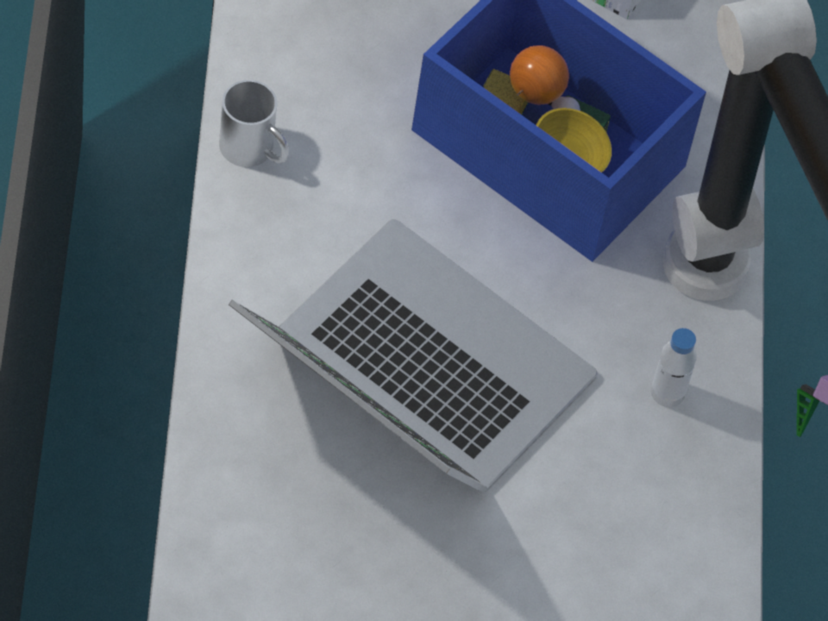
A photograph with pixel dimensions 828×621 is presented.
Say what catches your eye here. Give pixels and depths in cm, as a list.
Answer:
- laptop [433, 355]: 443.7 cm
- mug [250, 125]: 449.3 cm

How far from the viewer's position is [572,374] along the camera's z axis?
4440mm

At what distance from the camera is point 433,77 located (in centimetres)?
450.3

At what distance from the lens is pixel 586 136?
4583mm

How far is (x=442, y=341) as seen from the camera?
4.448 m

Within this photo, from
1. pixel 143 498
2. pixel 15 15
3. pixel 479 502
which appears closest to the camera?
pixel 479 502

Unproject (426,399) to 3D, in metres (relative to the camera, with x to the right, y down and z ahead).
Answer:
(0.015, 0.110, 4.401)

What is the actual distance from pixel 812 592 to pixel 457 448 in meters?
0.942

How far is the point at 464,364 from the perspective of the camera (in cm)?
443.4

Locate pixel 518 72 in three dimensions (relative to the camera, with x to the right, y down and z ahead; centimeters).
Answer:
(13.4, -30.5, 455.0)

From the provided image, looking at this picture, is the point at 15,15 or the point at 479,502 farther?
the point at 15,15

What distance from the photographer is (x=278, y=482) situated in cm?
433.7

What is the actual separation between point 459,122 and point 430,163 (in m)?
0.092

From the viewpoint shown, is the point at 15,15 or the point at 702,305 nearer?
the point at 702,305

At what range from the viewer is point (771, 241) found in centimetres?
543.0

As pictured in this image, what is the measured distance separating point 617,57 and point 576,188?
0.205 metres

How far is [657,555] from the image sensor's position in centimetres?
433.1

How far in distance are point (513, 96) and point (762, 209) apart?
0.354m
